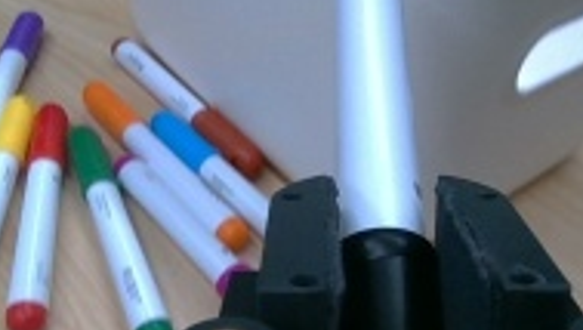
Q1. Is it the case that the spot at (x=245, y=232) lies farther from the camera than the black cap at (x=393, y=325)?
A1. yes

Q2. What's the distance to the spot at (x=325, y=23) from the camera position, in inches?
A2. Somewhere near 9.9 inches.

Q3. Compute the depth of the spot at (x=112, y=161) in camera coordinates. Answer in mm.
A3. The spot at (x=112, y=161) sits about 334 millimeters away.

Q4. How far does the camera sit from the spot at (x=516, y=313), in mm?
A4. 69 millimeters from the camera.

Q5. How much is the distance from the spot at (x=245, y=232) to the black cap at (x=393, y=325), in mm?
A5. ~208 millimeters

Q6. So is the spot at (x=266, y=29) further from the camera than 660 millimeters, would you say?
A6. no

